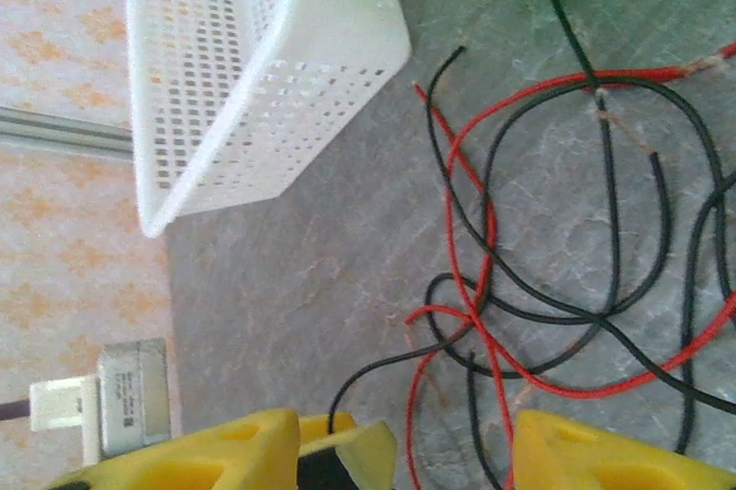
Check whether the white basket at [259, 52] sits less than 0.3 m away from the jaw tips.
yes
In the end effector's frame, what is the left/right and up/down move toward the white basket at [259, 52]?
left by 0.067 m, up by 0.054 m
